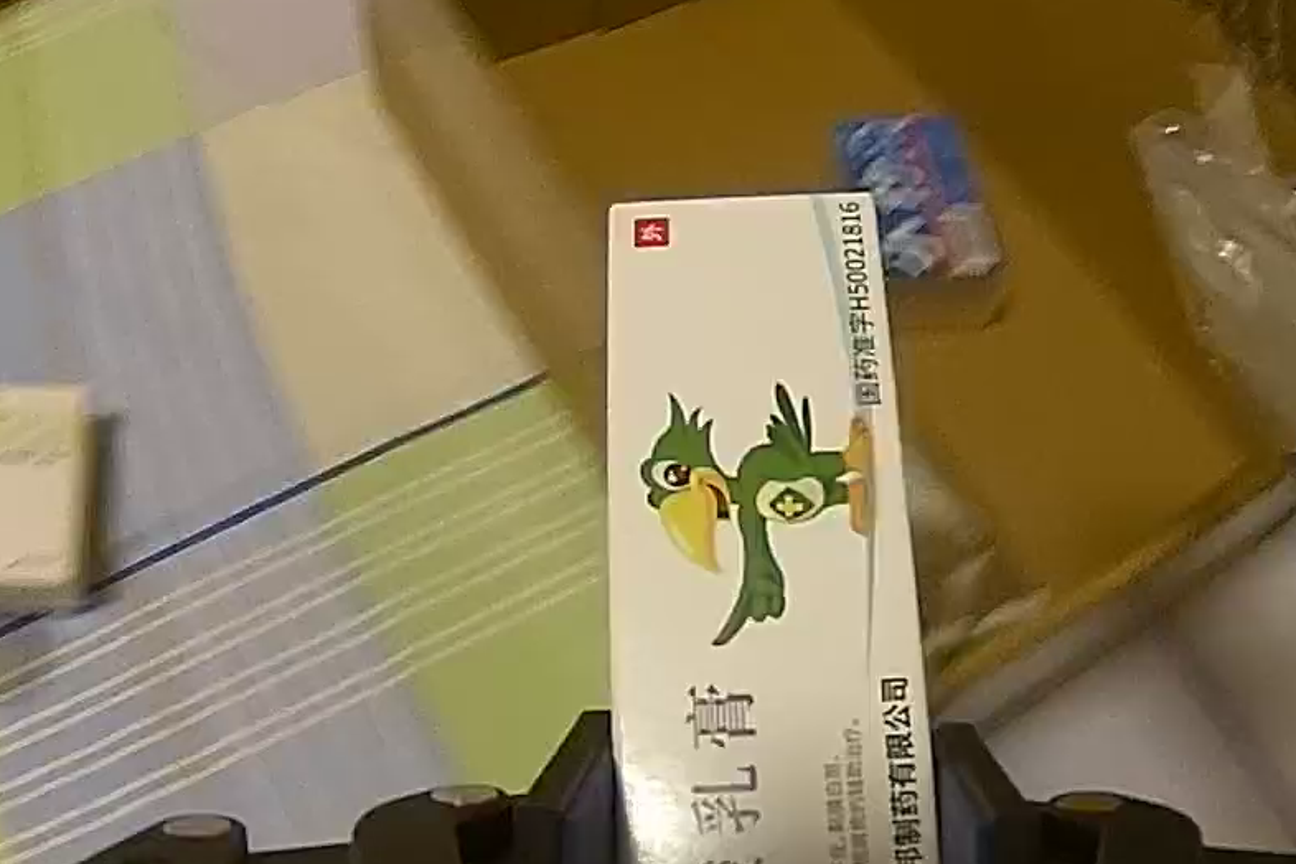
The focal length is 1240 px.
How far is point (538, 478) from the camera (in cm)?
40.8
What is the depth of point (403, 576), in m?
0.39
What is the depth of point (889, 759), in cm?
13.8
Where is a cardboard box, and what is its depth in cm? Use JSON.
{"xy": [769, 694], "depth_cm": 14.2}
